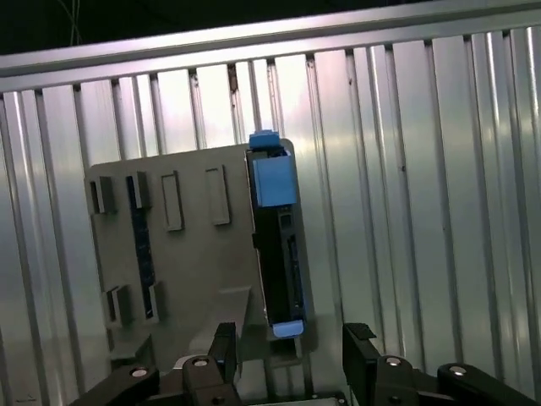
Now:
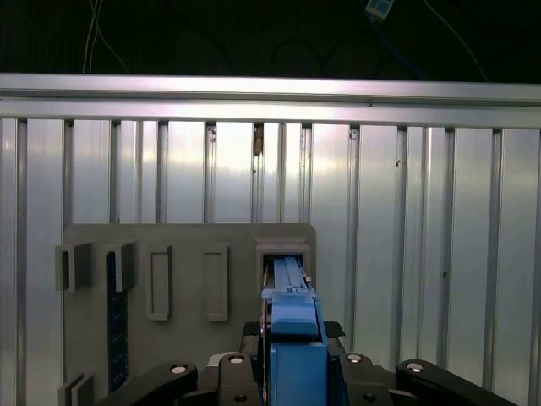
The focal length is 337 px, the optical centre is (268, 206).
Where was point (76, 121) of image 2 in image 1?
[82, 84]
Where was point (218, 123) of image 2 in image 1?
[198, 69]
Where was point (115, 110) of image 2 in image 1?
[112, 70]
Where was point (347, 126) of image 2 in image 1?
[303, 56]
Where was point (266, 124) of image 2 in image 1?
[237, 64]
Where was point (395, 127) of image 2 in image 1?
[343, 51]
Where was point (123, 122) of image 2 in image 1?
[121, 79]
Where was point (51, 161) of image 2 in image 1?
[67, 121]
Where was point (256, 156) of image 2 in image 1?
[233, 92]
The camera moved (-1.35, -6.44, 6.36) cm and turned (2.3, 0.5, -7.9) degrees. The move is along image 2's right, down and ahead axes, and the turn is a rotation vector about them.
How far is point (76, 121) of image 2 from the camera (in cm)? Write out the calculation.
Same point in image 1: (82, 84)
Lens distortion: small
Without the rotation = (82, 84) rotated by (-2.3, -0.5, 7.9) degrees = (98, 74)
Disparity in y = 74 - 121 = -47 px
Pixels from centre = 74 - 206 = -132 px
Depth = (focal length * move down - pixels from centre * move ahead) / disparity = (337 * (-6.44) - (-132) * 6.36) / (-47) = (-2170.28 - (-839.52)) / (-47) = -1330.76 / (-47) = 28.3 cm
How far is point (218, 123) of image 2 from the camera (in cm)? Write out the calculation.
Same point in image 1: (198, 69)
Lens distortion: small
Without the rotation = (198, 69) rotated by (-2.3, -0.5, 7.9) degrees = (214, 76)
Disparity in y = 76 - 123 = -47 px
Pixels from centre = 76 - 206 = -130 px
Depth = (focal length * move down - pixels from centre * move ahead) / disparity = (337 * (-6.44) - (-130) * 6.36) / (-47) = (-2170.28 - (-826.8)) / (-47) = -1343.48 / (-47) = 28.6 cm
